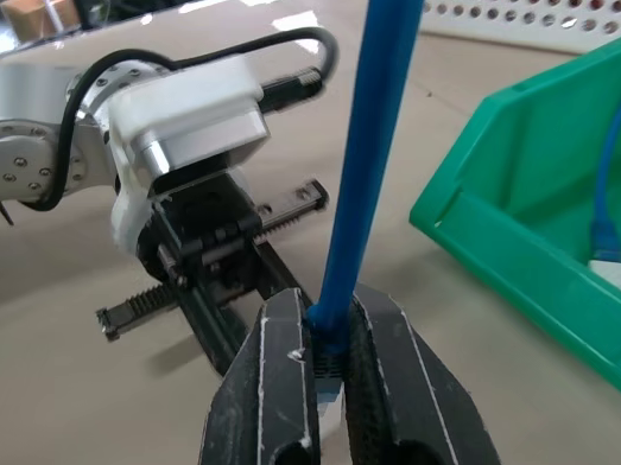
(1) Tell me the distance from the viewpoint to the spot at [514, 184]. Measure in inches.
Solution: 9.5
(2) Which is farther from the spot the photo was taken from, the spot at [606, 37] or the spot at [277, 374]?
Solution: spot at [606, 37]
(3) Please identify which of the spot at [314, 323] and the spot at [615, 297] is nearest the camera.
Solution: spot at [314, 323]
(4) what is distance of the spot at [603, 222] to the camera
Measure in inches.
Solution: 9.6
